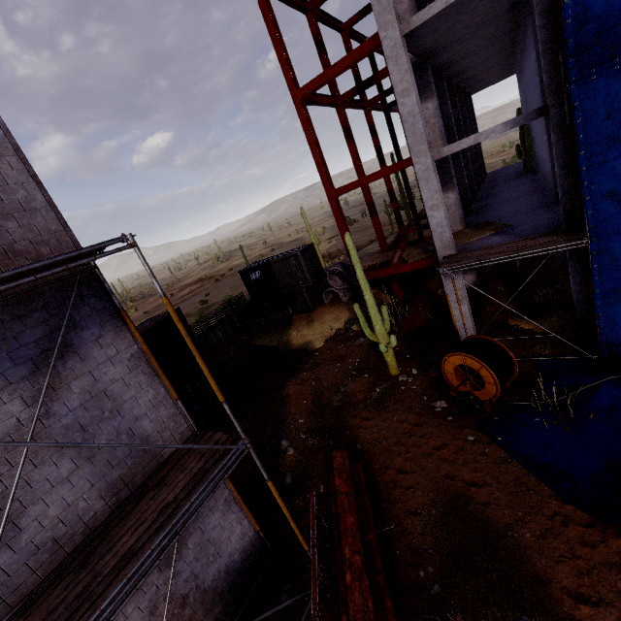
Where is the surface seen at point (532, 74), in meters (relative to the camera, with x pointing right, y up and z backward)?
(10.18, 10.84, -14.25)

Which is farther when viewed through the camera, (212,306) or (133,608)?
(212,306)

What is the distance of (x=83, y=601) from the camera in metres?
3.95

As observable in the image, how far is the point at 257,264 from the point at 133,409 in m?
19.5

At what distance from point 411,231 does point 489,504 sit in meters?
16.6

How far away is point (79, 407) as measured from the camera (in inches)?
206

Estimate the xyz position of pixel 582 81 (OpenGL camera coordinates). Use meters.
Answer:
(6.47, 5.45, -7.38)

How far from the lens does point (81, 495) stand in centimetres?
509

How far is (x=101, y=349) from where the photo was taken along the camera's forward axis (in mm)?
5602

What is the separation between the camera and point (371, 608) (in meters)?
5.61

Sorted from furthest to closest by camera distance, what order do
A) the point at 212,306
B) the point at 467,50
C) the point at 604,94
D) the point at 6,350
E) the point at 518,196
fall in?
the point at 212,306, the point at 518,196, the point at 467,50, the point at 604,94, the point at 6,350

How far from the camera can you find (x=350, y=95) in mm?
15062

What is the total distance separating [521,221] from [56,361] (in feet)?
53.0

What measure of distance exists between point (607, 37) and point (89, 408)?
42.9 ft

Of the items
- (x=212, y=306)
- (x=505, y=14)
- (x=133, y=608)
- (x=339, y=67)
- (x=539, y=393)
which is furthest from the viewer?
(x=212, y=306)

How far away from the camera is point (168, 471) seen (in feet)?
18.9

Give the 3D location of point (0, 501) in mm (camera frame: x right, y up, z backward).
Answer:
(-4356, -2679, -4363)

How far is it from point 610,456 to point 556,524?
2218 mm

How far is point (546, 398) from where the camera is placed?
927cm

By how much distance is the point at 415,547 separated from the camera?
706 centimetres

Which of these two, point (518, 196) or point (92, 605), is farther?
point (518, 196)

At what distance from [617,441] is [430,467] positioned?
4.38 meters

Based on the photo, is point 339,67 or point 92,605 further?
point 339,67
